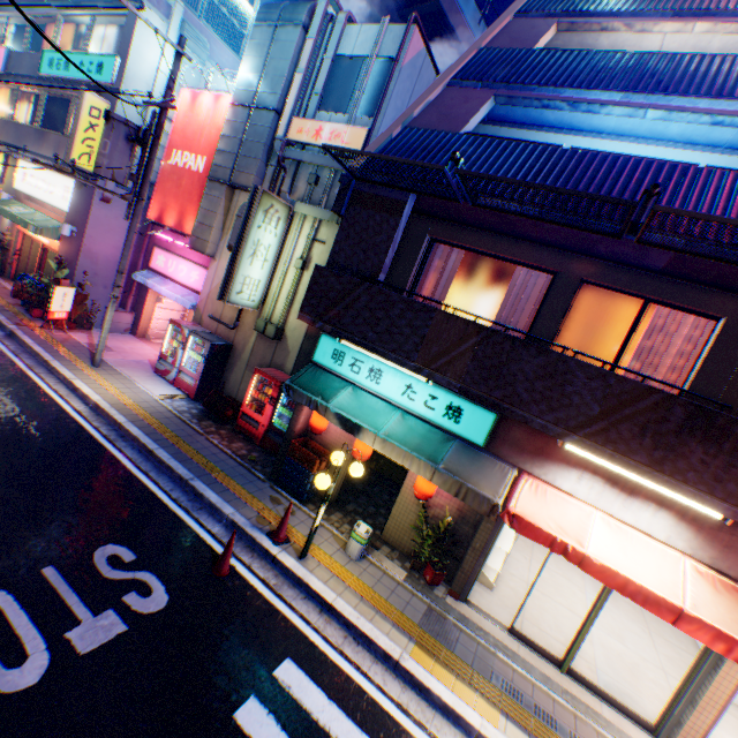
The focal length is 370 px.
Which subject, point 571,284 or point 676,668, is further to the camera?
point 676,668

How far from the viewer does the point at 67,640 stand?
182 inches

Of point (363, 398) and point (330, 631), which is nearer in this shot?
point (330, 631)

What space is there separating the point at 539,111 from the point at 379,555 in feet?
34.7

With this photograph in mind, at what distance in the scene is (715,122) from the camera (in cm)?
658

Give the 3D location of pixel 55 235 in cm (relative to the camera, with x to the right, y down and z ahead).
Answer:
(-1220, -519, 1438)

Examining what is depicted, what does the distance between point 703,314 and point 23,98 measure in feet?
90.9

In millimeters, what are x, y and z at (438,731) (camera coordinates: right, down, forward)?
(995, 5171, 5262)

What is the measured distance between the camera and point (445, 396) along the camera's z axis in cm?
746

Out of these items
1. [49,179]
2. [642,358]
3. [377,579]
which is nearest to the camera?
[642,358]

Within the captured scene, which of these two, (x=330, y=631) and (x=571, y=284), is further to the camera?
(x=571, y=284)

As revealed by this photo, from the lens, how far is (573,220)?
573 cm

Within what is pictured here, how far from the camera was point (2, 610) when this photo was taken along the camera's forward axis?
4676 millimetres

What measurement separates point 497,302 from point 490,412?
2.37 meters

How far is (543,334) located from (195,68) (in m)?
15.7

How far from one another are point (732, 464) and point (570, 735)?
4.86 metres

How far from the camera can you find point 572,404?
18.2ft

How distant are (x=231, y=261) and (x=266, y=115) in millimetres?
5083

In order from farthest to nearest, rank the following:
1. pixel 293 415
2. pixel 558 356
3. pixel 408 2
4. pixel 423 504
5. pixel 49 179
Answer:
pixel 408 2
pixel 49 179
pixel 293 415
pixel 423 504
pixel 558 356

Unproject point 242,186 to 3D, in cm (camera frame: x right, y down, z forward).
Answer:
(-414, -599, 1210)

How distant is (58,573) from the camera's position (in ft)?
17.6

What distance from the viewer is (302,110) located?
11648 millimetres

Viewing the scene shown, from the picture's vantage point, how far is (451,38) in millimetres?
26734
